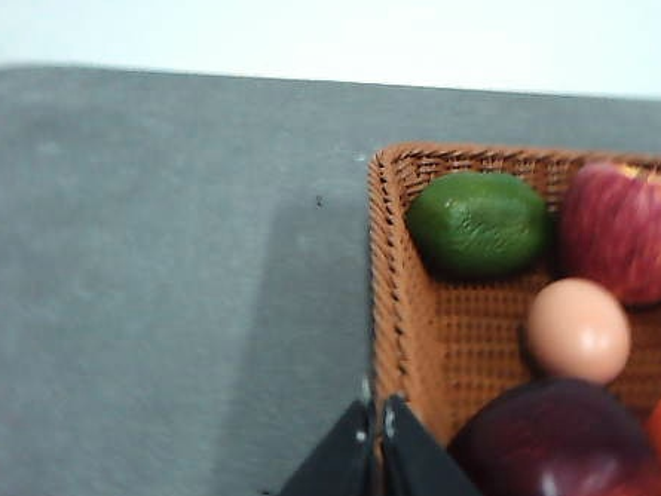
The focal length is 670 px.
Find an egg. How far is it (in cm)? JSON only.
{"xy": [578, 330], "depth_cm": 28.7}
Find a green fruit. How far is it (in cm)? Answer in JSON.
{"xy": [479, 222], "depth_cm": 34.7}
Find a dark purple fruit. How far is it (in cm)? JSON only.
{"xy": [565, 472], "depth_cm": 19.3}
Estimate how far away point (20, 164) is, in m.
0.491
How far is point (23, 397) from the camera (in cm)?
29.3
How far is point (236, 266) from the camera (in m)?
0.394
